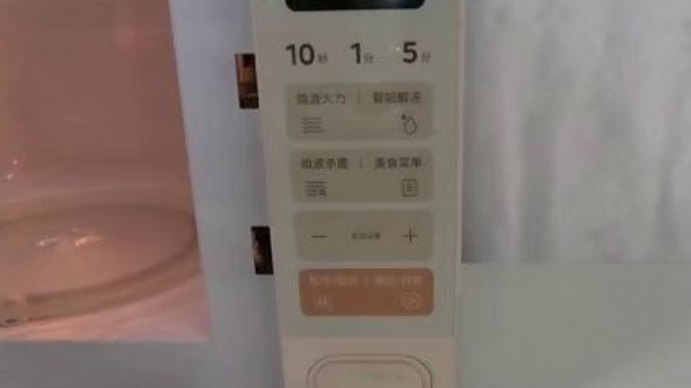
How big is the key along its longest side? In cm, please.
5.8 centimetres or so.
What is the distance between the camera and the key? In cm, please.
That's 28.0 centimetres.
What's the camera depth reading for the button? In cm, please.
29.6 centimetres or so.
